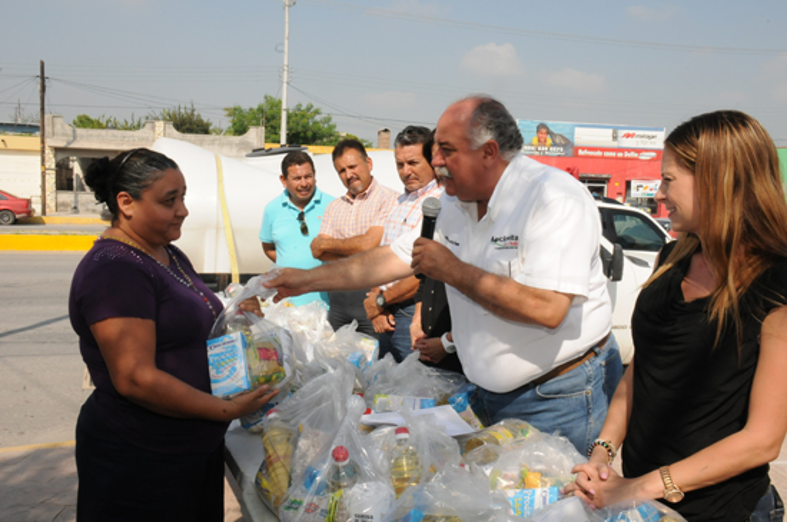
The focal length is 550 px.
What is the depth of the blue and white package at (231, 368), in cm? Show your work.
Edge pixels: (224, 334), (231, 397)
Real size ≈ 22.0 cm
Size in the image = √((231 - 224)² + (397 - 334)²) = 63 px
Depth = focal length × real size / size in the image = 550 × 22.0 / 63 = 192.1 cm
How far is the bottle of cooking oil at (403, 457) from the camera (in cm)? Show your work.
Edge pixels: (399, 427), (399, 496)
Real size ≈ 21.8 cm
Size in the image = 496 - 427 = 69 px
Depth = focal length × real size / size in the image = 550 × 21.8 / 69 = 173.8 cm
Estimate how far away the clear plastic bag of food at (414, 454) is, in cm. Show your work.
Edge pixels: (390, 478), (457, 441)
Real size ≈ 24.3 cm
Size in the image = √((457 - 390)² + (478 - 441)²) = 77 px
Depth = focal length × real size / size in the image = 550 × 24.3 / 77 = 173.6 cm
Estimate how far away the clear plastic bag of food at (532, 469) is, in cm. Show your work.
Edge pixels: (486, 444), (544, 506)
Real size ≈ 25.8 cm
Size in the image = √((544 - 486)² + (506 - 444)²) = 85 px
Depth = focal length × real size / size in the image = 550 × 25.8 / 85 = 166.9 cm
